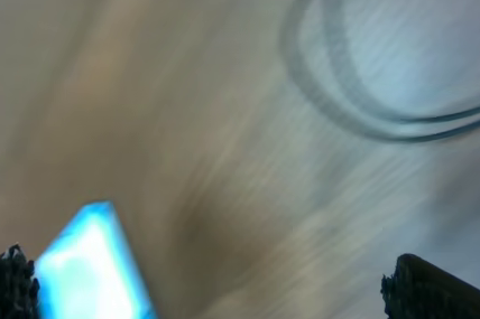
[request] How far forward until the jaws are level with the phone at (94, 300)? Measure in m.
[reply] 0.097m in the pointing direction.
[request] The phone at (94, 300): left or right of the hand?
[reply] From what I can see, left.
[request] In the camera on the hand, the phone at (94, 300) is how much up or down from the gripper center line? Measure in m.
[reply] Offset is 0.121m down.
